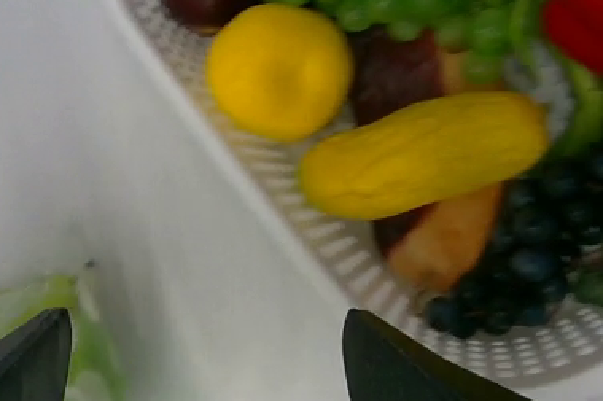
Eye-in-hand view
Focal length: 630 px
To place the lemon at the white basket located at x=584, y=339, the robot would have to move it horizontally to the right in the image.
the on-screen vertical direction for getting the white basket located at x=584, y=339 to the lemon is up
